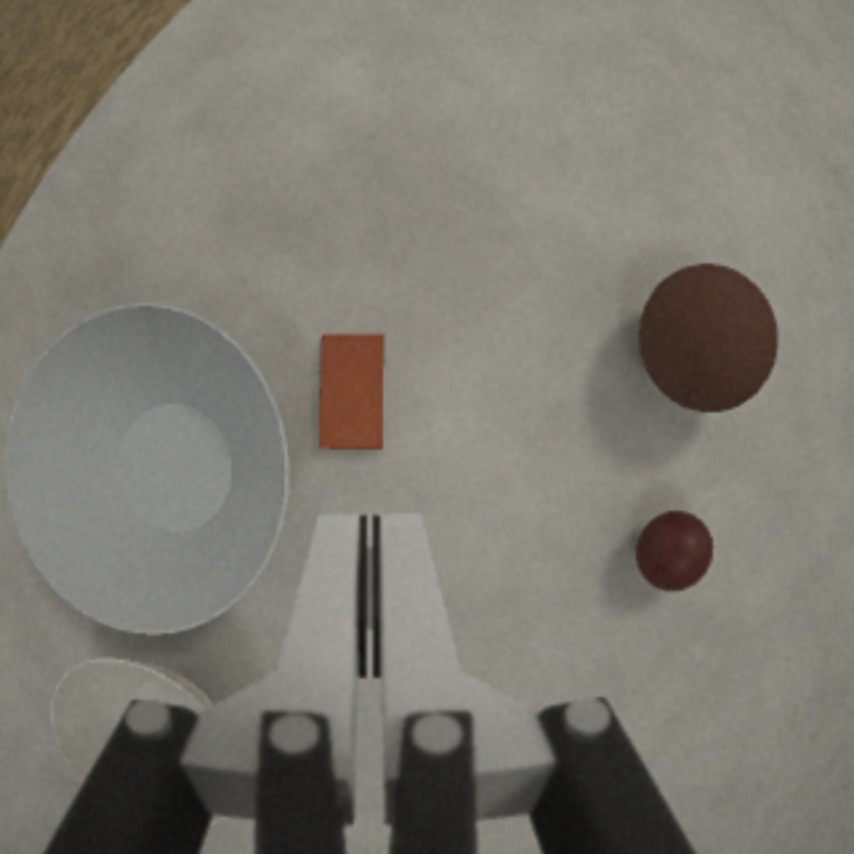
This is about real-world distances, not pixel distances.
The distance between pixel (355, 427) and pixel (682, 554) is 161 mm.
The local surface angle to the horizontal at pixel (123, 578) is 52 deg.
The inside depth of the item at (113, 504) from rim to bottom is 46 mm.
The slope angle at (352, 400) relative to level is 0 deg.
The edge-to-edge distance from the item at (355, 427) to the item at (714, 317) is 122 mm.
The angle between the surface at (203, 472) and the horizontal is 0 deg.
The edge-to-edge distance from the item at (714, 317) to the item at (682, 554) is 48 mm.
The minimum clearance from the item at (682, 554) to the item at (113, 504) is 162 mm.
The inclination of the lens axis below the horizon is 85 deg.
